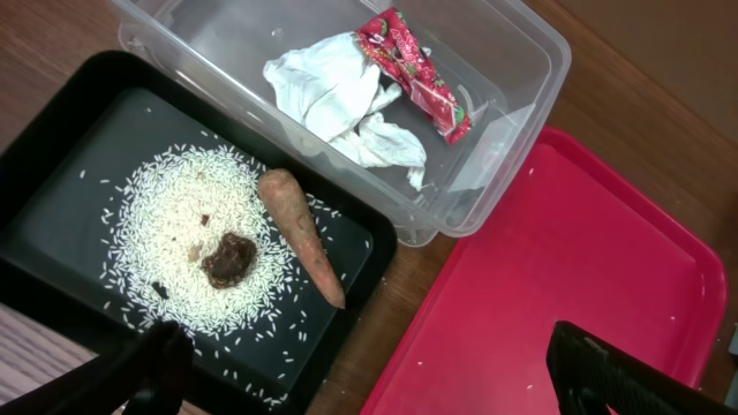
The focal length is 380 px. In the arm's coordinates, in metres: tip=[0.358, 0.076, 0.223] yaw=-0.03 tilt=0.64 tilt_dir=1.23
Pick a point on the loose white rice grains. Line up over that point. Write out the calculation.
Loose white rice grains: at (173, 219)
Spot straight below the gripper: (308, 287)
Error right in the picture ≈ -0.110 m
Error up in the picture ≈ 0.055 m
Picture right, in the arm's axes = (cos(yaw), sin(yaw)) = (cos(-0.03), sin(-0.03)) = (1.000, -0.030)
Picture up, in the arm's axes = (-sin(yaw), cos(yaw)) = (0.030, 1.000)
Move = error right · picture right + error up · picture up = -0.110 · (1.000, -0.030) + 0.055 · (0.030, 1.000) = (-0.108, 0.058) m
Target = tip + move = (0.358, 0.076) + (-0.108, 0.058) = (0.250, 0.134) m
Length of the move = √((-0.108)² + 0.058²) = 0.123 m
Already lined up (within 0.02 m)? 0.123 ≥ 0.02, so no
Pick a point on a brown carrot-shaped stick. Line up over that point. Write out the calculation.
Brown carrot-shaped stick: at (299, 234)
Spot straight below the gripper: (308, 287)
Error right in the picture ≈ -0.010 m
Error up in the picture ≈ 0.044 m
Picture right, in the arm's axes = (cos(yaw), sin(yaw)) = (cos(-0.03), sin(-0.03)) = (1.000, -0.030)
Picture up, in the arm's axes = (-sin(yaw), cos(yaw)) = (0.030, 1.000)
Move = error right · picture right + error up · picture up = -0.010 · (1.000, -0.030) + 0.044 · (0.030, 1.000) = (-0.009, 0.044) m
Target = tip + move = (0.358, 0.076) + (-0.009, 0.044) = (0.349, 0.120) m
Length of the move = √((-0.009)² + 0.044²) = 0.045 m
Already lined up (within 0.02 m)? 0.045 ≥ 0.02, so no
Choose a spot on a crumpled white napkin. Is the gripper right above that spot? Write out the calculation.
Crumpled white napkin: at (345, 98)
Spot straight below the gripper: (308, 287)
Error right in the picture ≈ 0.026 m
Error up in the picture ≈ 0.163 m
Picture right, in the arm's axes = (cos(yaw), sin(yaw)) = (cos(-0.03), sin(-0.03)) = (1.000, -0.030)
Picture up, in the arm's axes = (-sin(yaw), cos(yaw)) = (0.030, 1.000)
Move = error right · picture right + error up · picture up = 0.026 · (1.000, -0.030) + 0.163 · (0.030, 1.000) = (0.031, 0.162) m
Target = tip + move = (0.358, 0.076) + (0.031, 0.162) = (0.389, 0.238) m
Length of the move = √(0.031² + 0.162²) = 0.165 m
Lined up (within 0.02 m)? 0.165 ≥ 0.02, so no
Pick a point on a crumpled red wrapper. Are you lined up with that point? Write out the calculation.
Crumpled red wrapper: at (418, 70)
Spot straight below the gripper: (308, 287)
Error right in the picture ≈ 0.091 m
Error up in the picture ≈ 0.194 m
Picture right, in the arm's axes = (cos(yaw), sin(yaw)) = (cos(-0.03), sin(-0.03)) = (1.000, -0.030)
Picture up, in the arm's axes = (-sin(yaw), cos(yaw)) = (0.030, 1.000)
Move = error right · picture right + error up · picture up = 0.091 · (1.000, -0.030) + 0.194 · (0.030, 1.000) = (0.097, 0.191) m
Target = tip + move = (0.358, 0.076) + (0.097, 0.191) = (0.455, 0.267) m
Length of the move = √(0.097² + 0.191²) = 0.214 m
Lined up (within 0.02 m)? 0.214 ≥ 0.02, so no
